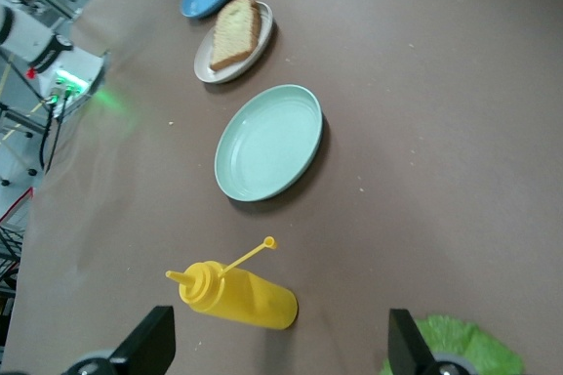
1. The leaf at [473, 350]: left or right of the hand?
Right, judging by the image.
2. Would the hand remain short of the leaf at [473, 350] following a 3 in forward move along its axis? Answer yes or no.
Yes
